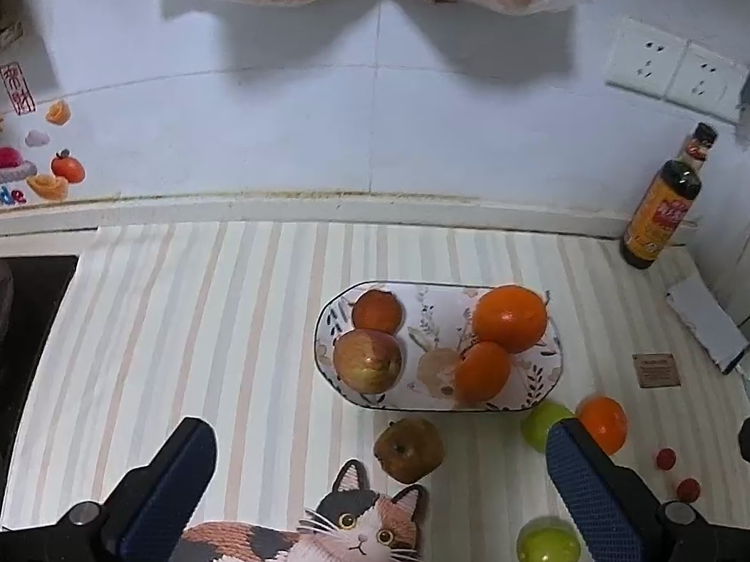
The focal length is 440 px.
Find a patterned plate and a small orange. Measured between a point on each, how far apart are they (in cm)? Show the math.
Patterned plate: pixel (433, 335), depth ≈ 49.5 cm
Small orange: pixel (508, 316), depth ≈ 43.7 cm
Offset across the image ≈ 7.6 cm
Depth offset = 49.5 - 43.7 = 5.8 cm
Total distance = sqrt(offset across the image^2 + depth offset^2) = sqrt(7.6^2 + 5.8^2) = 9.6 cm
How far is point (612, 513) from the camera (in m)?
0.072
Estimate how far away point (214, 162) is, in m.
0.520
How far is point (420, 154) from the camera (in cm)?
51.9
